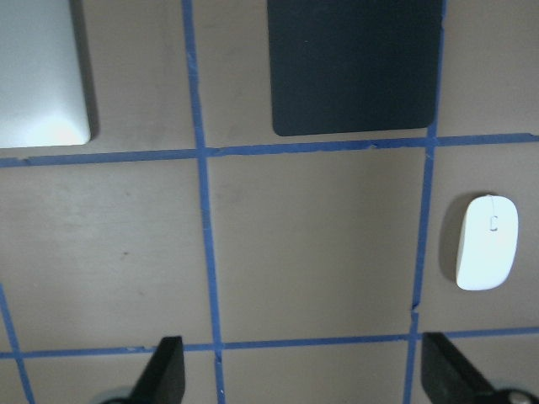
Before grasping the silver notebook, should you move the gripper right? No.
Before grasping the white mouse, should you move the gripper right? Yes.
How far is it, along the gripper's heading, from the fingertips to the white mouse? ~23.0 cm.
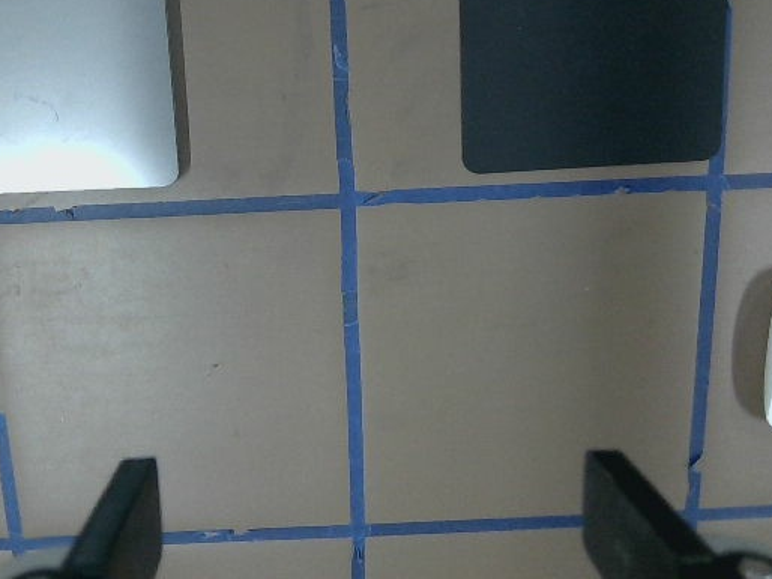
Before grasping the silver notebook, should you move the gripper right? No.
How far is it, along the gripper's heading, from the fingertips to the silver notebook? ~28.2 cm.
